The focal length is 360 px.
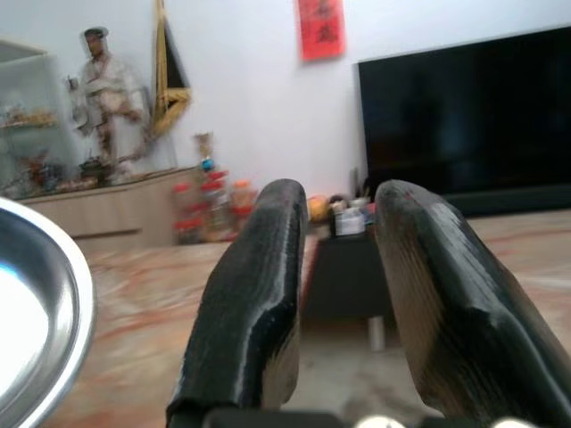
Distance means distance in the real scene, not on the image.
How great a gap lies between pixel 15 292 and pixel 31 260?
2.1 centimetres

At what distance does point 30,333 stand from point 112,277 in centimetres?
66.0

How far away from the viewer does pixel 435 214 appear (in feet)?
0.234

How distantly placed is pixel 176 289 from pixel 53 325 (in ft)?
1.552

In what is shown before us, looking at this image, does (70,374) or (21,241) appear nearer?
(70,374)

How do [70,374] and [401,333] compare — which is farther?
[70,374]

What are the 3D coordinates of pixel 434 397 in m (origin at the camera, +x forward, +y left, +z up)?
(0.070, -0.029, -0.037)

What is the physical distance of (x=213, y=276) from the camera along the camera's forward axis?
0.065 meters

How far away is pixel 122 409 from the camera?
0.360 meters

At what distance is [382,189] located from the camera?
0.310ft

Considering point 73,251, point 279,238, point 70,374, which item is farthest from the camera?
point 73,251

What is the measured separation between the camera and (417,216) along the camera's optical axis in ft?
0.237

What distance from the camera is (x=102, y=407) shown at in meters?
0.367

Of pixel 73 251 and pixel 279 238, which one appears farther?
pixel 73 251

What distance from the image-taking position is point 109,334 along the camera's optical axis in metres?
0.527

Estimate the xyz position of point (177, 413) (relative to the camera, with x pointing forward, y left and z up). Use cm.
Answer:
(5.8, 1.7, -3.3)

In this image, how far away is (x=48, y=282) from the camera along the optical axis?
0.222 m

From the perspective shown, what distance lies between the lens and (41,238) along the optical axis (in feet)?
0.728

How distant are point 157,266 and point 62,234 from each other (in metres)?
0.661

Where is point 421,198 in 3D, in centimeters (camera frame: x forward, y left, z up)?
(7.8, -3.0, 0.2)

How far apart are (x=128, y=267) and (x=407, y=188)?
2.954ft

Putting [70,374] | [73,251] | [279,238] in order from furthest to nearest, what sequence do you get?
[73,251]
[70,374]
[279,238]

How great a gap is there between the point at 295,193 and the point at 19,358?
0.653ft
